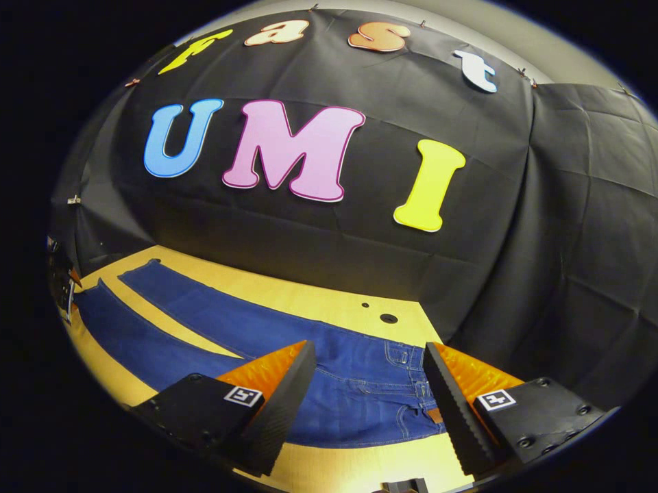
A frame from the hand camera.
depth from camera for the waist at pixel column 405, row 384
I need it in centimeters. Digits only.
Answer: 31.4
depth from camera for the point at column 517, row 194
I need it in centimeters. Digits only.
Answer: 55.6
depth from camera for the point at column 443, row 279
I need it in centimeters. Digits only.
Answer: 67.3
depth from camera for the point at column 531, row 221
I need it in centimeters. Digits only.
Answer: 52.2
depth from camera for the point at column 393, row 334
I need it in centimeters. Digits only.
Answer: 50.8
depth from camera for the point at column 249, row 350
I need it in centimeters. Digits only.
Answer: 34.7
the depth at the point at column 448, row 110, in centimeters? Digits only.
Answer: 47.6
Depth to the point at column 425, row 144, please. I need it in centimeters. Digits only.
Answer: 51.2
